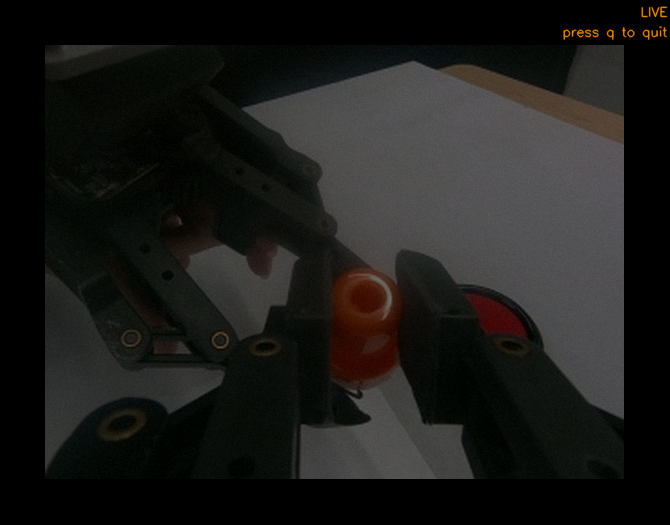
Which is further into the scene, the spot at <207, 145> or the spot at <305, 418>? The spot at <207, 145>
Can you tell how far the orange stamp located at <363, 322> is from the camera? Approximately 3.6 in
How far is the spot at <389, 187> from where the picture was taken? Approximately 13.1 in
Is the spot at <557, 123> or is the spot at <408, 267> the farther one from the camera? The spot at <557, 123>
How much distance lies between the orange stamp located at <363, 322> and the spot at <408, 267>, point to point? Approximately 0.7 in
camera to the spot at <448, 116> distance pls Approximately 16.5 in
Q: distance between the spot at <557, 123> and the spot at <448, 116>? Approximately 4.2 in
